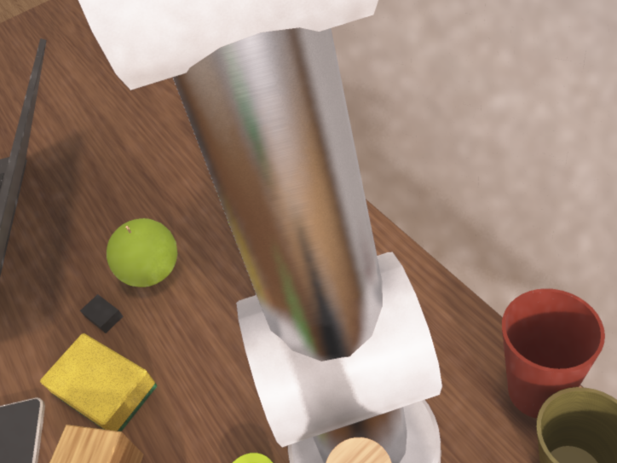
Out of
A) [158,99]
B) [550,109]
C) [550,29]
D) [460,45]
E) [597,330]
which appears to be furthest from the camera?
[158,99]

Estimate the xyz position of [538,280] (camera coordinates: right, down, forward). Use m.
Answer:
(0.402, 0.087, 1.110)

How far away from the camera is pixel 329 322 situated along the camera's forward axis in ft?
1.205

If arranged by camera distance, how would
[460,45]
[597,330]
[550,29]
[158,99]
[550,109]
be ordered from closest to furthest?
[597,330] → [550,29] → [550,109] → [460,45] → [158,99]

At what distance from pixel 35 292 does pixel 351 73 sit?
759 mm

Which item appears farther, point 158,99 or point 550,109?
point 158,99

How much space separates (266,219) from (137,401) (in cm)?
40.8

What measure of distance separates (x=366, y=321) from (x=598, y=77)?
53.5cm

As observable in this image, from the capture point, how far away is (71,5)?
50.24 inches

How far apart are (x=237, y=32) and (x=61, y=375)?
524 mm

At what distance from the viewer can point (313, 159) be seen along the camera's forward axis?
0.989 feet

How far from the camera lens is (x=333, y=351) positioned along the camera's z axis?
384 millimetres

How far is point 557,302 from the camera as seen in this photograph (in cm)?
54.1

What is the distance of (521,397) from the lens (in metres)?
0.562

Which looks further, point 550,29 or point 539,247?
point 539,247

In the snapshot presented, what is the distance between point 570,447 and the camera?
55.6 cm

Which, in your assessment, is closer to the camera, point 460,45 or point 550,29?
point 550,29

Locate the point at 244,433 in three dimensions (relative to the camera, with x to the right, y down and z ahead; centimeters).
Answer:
(-6.3, 19.8, 62.1)

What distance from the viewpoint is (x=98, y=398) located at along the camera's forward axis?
636mm

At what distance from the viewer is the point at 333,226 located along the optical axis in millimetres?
329

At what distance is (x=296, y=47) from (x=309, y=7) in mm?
21

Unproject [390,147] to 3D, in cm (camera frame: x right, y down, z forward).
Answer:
(17.1, -17.3, 130.8)

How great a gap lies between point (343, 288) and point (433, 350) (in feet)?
0.263
